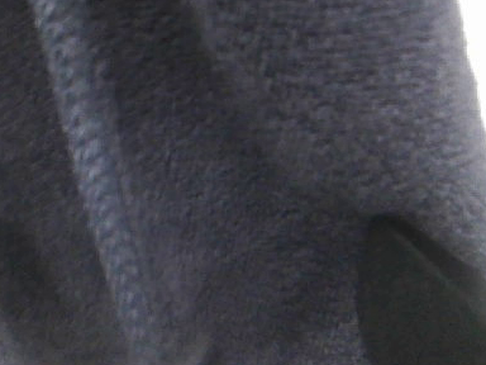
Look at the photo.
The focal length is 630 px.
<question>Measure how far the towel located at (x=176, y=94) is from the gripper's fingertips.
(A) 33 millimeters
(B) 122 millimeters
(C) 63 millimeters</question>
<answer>(A)</answer>
